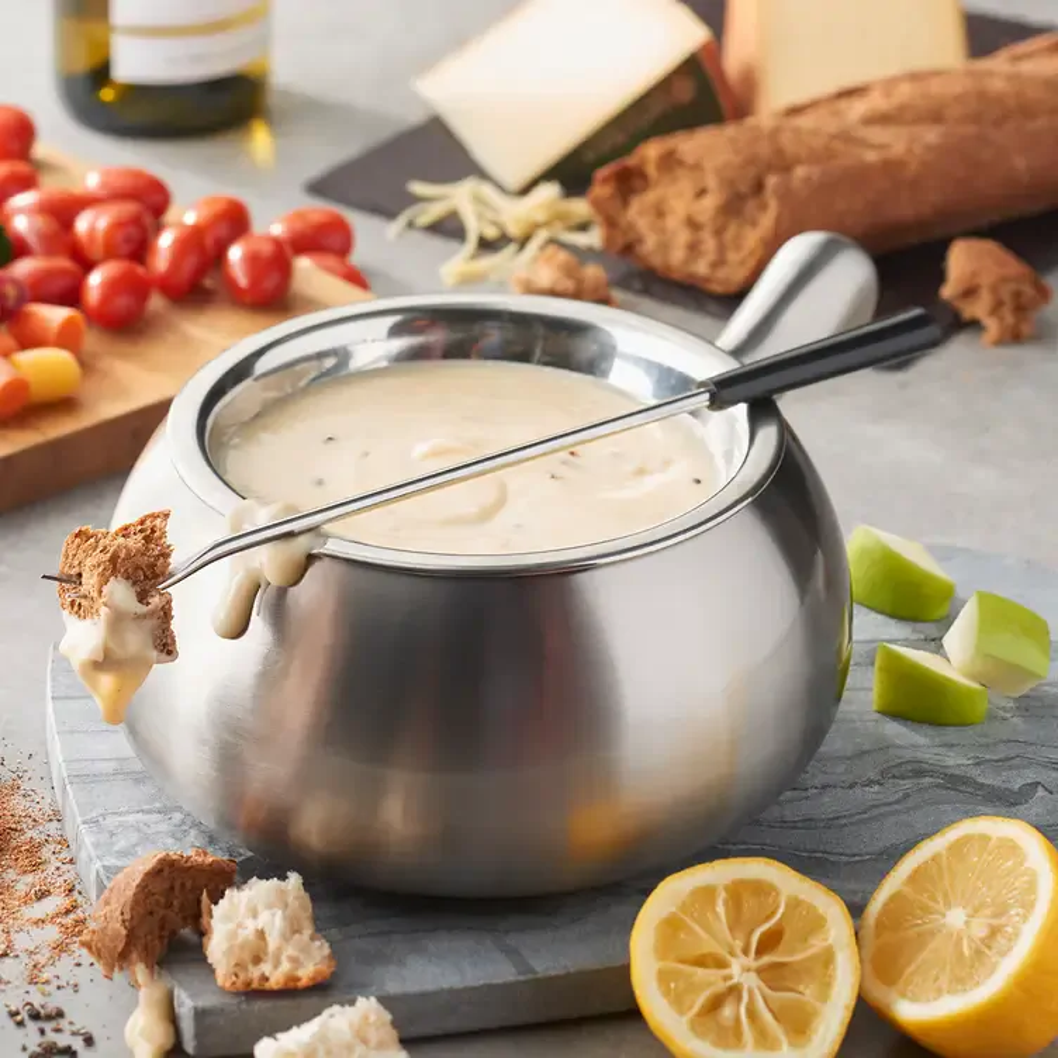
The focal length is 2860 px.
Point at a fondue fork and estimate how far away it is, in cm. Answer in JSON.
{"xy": [705, 393], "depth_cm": 81.4}
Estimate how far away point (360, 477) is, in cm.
82.9
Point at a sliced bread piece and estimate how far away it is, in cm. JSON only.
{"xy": [265, 937], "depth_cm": 76.1}
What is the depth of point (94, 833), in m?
0.816
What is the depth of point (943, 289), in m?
1.292
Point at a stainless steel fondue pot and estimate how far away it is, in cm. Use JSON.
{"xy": [497, 645], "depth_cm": 75.3}
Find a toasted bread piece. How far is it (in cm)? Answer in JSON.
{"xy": [152, 906], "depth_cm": 76.7}
